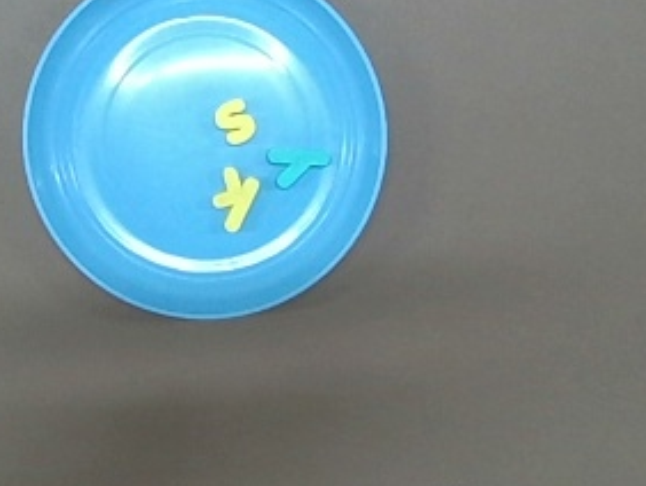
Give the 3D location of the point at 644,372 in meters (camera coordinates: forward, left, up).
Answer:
(0.555, -0.189, -0.076)

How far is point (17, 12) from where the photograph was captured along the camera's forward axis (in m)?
0.476

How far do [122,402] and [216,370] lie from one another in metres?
0.058

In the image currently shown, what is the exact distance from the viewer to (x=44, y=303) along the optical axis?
0.500m

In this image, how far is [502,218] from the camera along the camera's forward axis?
53.0cm

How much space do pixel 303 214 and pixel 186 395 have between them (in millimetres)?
126

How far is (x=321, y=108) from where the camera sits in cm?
49.6

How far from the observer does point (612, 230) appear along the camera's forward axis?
0.541 metres

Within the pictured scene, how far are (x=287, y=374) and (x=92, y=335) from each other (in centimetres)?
11.5

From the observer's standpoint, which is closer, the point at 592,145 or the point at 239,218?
the point at 239,218

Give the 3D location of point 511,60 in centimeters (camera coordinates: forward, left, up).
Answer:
(51.9, -10.8, 10.6)

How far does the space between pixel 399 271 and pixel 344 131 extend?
89 millimetres

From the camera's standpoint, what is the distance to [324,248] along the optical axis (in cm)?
50.0

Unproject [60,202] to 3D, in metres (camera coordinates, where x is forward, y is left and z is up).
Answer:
(0.476, 0.144, 0.022)

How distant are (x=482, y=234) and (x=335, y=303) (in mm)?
94

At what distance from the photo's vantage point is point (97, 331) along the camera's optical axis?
507 millimetres

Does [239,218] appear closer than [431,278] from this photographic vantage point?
Yes

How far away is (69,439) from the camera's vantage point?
513 mm

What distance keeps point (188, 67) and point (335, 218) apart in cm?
11.8

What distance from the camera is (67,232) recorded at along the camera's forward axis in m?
0.477
